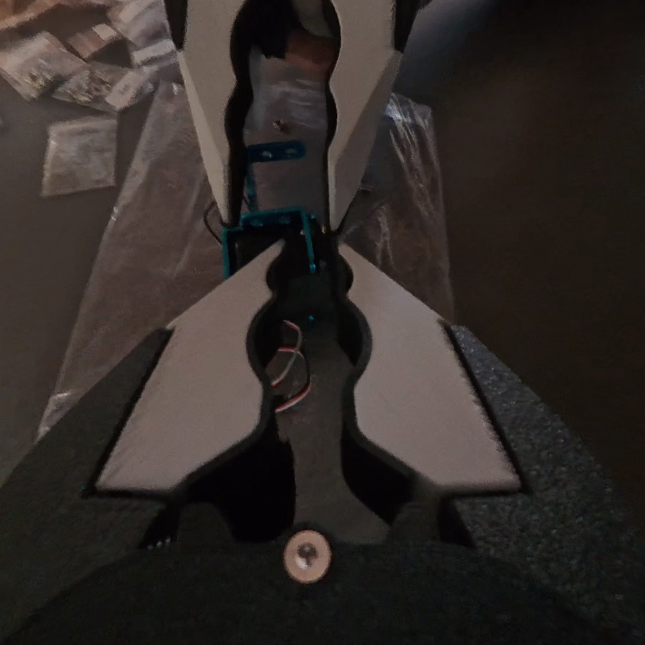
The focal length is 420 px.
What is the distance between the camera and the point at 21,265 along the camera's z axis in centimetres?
20.8

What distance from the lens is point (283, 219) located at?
155 mm

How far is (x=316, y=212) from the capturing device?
219 millimetres

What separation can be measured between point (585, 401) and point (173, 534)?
0.586 feet

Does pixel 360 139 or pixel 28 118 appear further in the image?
pixel 28 118

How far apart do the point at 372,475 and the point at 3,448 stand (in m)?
0.176

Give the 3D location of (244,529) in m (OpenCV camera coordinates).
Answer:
(-0.030, 0.077, 0.166)

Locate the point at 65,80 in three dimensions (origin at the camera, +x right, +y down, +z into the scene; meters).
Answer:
(-0.169, -0.159, 0.257)

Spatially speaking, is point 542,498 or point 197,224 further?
point 197,224

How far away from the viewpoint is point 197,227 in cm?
21.6

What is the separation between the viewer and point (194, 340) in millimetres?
91

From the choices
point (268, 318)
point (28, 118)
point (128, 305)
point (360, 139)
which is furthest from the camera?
point (28, 118)

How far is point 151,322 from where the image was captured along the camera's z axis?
197 mm

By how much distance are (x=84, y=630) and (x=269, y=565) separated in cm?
2.1

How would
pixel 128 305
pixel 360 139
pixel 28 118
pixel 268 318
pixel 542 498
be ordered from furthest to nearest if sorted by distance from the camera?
pixel 28 118, pixel 128 305, pixel 360 139, pixel 268 318, pixel 542 498

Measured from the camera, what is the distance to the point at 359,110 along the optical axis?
136 millimetres

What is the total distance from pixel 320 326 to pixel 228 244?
0.061 m

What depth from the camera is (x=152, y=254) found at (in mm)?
210

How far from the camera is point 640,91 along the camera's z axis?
0.252m

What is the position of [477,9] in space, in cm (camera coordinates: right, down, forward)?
(11.0, -22.6, 28.4)

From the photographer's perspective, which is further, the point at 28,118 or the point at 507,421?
the point at 28,118

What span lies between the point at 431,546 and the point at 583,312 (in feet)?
0.598

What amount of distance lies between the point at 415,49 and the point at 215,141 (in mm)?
200
